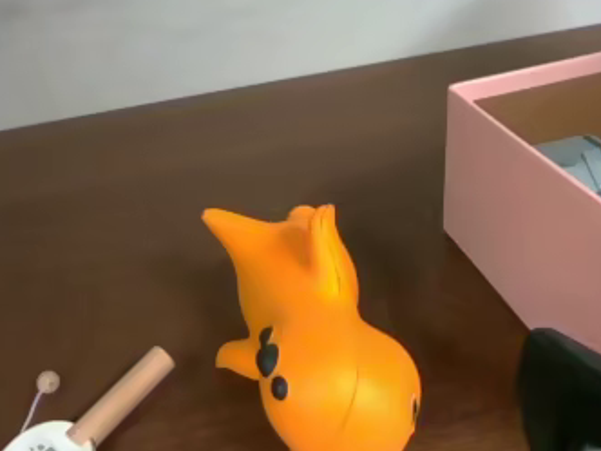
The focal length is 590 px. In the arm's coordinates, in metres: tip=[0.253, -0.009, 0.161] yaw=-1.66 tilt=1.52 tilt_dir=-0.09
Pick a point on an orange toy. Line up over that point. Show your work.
Orange toy: pixel (332, 368)
Spot straight below the gripper: below the image
Gap right in the image ~ 0.021 m
Gap up in the image ~ 0.089 m
Image right, in the arm's axes = (cos(yaw), sin(yaw)) = (cos(-1.66), sin(-1.66)) = (-0.089, -0.996)
Image up, in the arm's axes = (-sin(yaw), cos(yaw)) = (0.996, -0.089)
Move = gap right * image right + gap up * image up = 0.021 * (-0.089, -0.996) + 0.089 * (0.996, -0.089) = (0.087, -0.029) m
Target = tip + move = (0.253, -0.009) + (0.087, -0.029) = (0.340, -0.038) m
Distance to move = sqrt(0.087**2 + (-0.029)**2) = 0.092 m
Lined up to begin with (within 0.02 m)? 0.092 >= 0.02, so no
